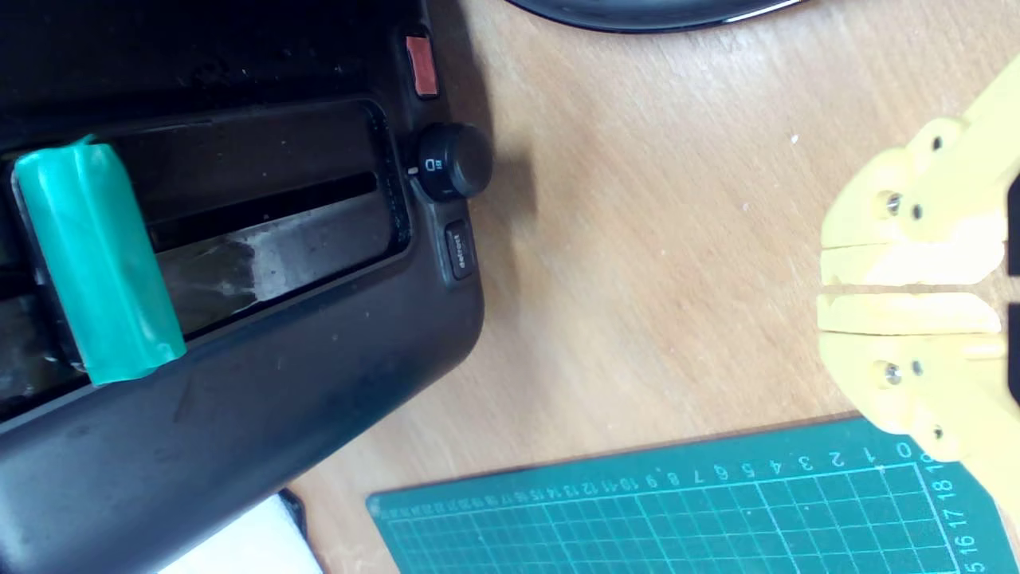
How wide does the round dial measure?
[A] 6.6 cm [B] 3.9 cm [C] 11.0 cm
[B]
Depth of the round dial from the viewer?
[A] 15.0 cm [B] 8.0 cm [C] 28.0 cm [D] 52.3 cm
[C]
